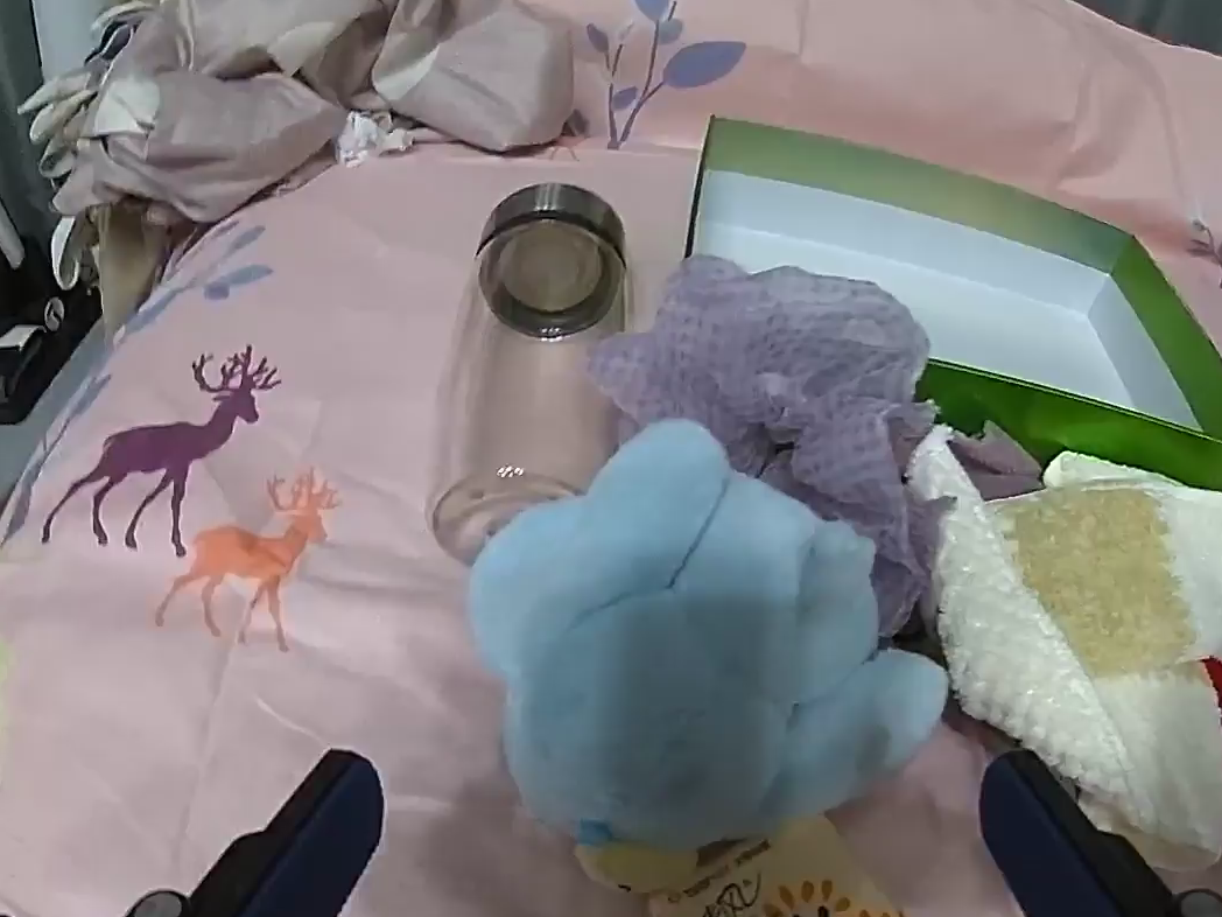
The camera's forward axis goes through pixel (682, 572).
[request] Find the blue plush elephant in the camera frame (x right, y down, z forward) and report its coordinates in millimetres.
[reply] (-3, 15, 152)
